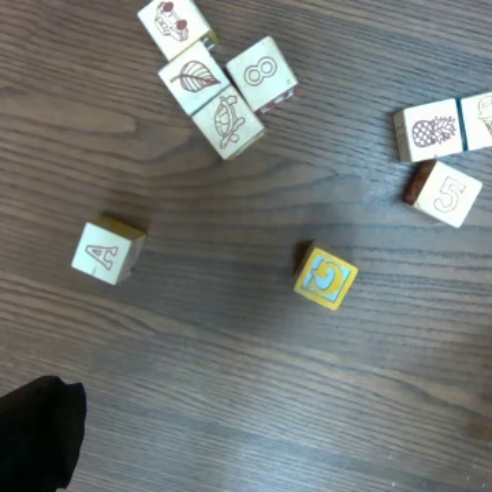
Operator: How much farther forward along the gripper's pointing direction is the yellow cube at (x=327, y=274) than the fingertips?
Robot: Approximately 6.3 in.
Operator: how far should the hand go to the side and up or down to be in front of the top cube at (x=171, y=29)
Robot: Left: 2.5 in, up: 2.9 in.
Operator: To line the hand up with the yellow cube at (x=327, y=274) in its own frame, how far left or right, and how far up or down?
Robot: Right: 1.0 in, down: 2.3 in.
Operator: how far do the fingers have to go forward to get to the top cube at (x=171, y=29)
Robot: Approximately 7.9 in.
